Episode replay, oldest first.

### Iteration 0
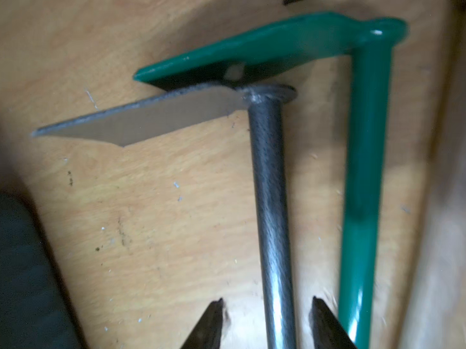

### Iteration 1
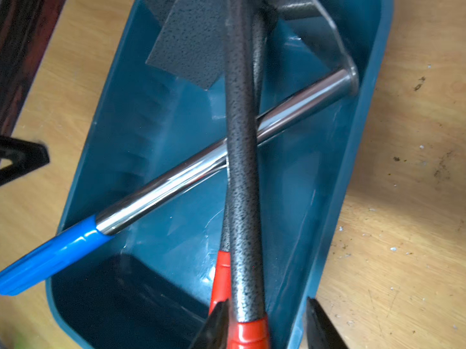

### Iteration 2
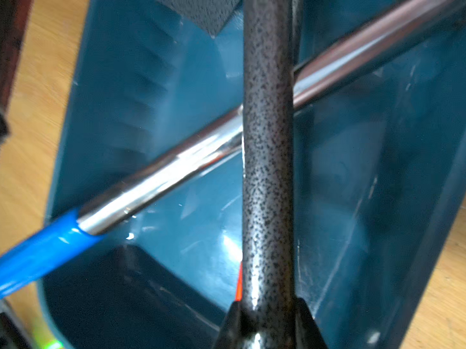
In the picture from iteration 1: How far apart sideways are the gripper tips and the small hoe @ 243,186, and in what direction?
left 12mm
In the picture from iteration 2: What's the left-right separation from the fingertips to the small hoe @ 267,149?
right 2mm
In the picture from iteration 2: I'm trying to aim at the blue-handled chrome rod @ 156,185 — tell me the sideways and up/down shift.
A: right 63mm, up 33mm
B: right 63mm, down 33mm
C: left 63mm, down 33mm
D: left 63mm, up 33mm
D
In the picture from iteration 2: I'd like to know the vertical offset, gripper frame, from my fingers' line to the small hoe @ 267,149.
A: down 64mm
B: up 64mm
B
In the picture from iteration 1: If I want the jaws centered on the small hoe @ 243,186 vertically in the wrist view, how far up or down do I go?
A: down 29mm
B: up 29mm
B
